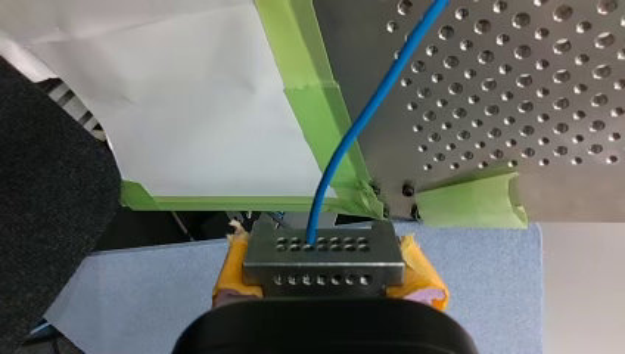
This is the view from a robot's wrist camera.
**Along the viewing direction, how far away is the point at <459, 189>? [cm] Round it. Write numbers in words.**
thirty-five centimetres

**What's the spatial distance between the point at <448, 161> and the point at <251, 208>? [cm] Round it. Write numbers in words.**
twenty-three centimetres

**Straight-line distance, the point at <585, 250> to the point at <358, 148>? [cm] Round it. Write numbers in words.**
twenty-two centimetres

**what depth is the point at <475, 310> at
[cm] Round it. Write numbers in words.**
forty-six centimetres

